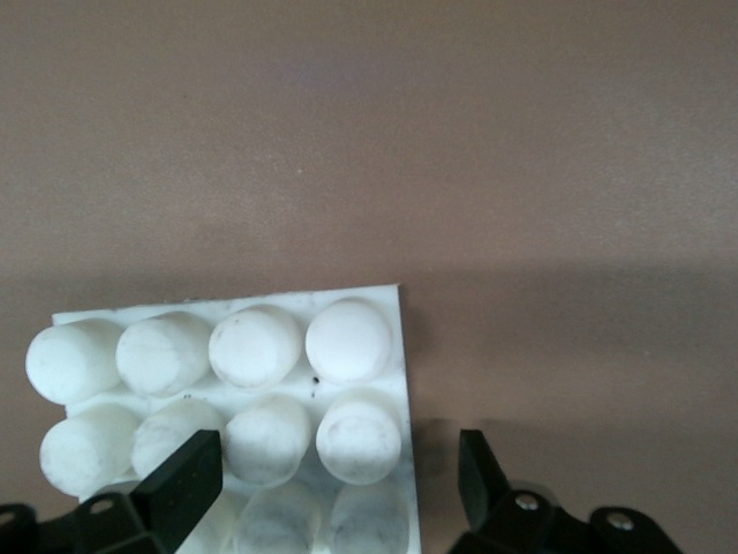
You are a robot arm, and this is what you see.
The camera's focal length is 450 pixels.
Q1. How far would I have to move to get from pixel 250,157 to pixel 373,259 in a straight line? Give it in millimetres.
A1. 56 mm.

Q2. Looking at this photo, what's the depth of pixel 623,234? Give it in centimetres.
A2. 14.7 cm.

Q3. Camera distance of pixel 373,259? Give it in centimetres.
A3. 15.6 cm.

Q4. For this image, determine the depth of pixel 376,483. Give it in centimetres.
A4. 15.0 cm.

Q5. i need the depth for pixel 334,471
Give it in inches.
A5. 5.5 in.

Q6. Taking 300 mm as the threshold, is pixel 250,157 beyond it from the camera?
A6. Nope.

